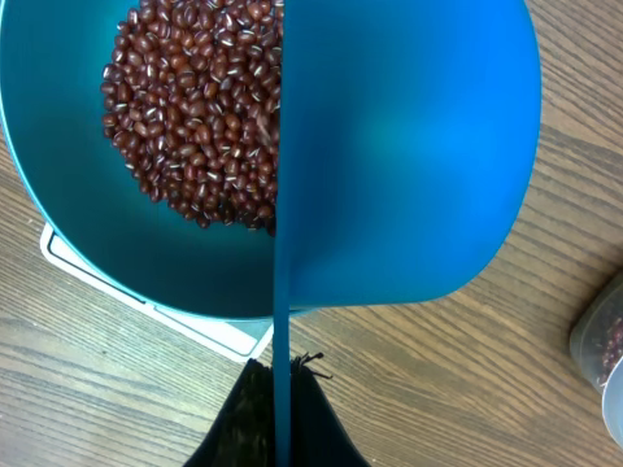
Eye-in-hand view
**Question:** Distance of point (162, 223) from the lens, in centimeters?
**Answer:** 19.8 cm

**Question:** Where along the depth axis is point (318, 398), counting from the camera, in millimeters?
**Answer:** 74 mm

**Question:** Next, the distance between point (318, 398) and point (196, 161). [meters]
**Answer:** 0.142 m

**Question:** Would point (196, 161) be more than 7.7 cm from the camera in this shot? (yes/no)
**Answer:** yes

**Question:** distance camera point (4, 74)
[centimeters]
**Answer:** 14.1 cm

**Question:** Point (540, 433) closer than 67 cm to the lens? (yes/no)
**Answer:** yes

